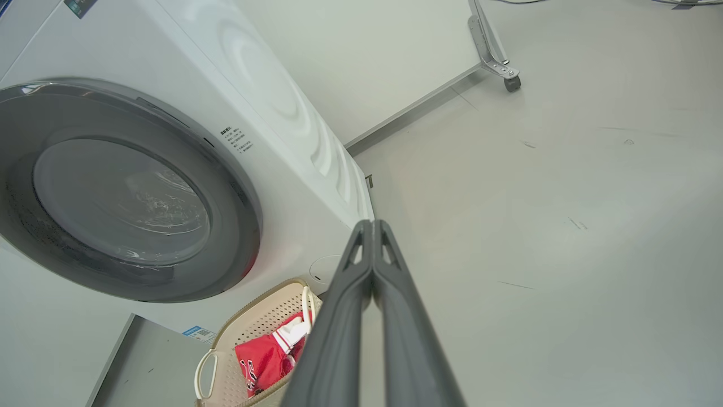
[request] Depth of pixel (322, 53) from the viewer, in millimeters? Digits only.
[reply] 903
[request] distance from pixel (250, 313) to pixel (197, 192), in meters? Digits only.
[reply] 0.301
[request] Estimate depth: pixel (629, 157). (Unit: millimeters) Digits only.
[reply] 475
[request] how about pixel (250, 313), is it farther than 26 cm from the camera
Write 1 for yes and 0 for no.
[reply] 1
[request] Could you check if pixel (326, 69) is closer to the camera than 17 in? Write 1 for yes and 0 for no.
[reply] 0
